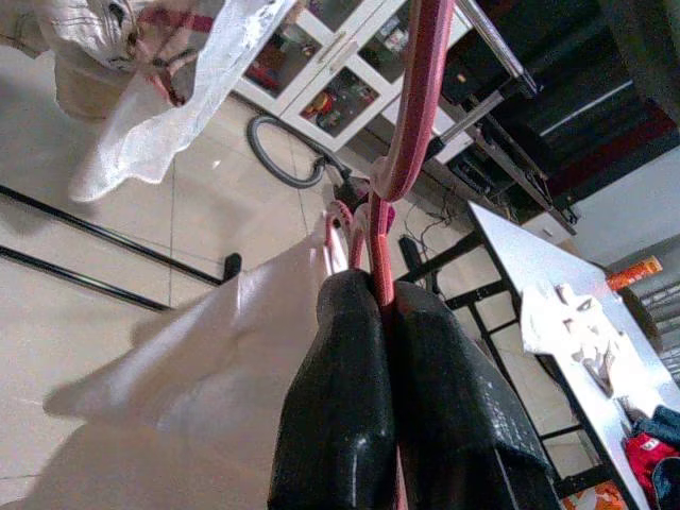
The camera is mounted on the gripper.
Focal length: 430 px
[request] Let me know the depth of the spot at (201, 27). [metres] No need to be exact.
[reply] 0.51 metres, roughly.
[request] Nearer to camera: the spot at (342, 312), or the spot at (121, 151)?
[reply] The spot at (342, 312) is closer to the camera.
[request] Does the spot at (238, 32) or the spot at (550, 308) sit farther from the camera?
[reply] The farther one is the spot at (550, 308).
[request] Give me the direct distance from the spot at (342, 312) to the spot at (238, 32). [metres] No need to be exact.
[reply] My estimate is 0.64 metres.
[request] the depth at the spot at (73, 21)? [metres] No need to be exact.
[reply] Around 0.51 metres.
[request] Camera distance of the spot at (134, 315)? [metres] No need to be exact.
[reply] The spot at (134, 315) sits about 0.94 metres away.
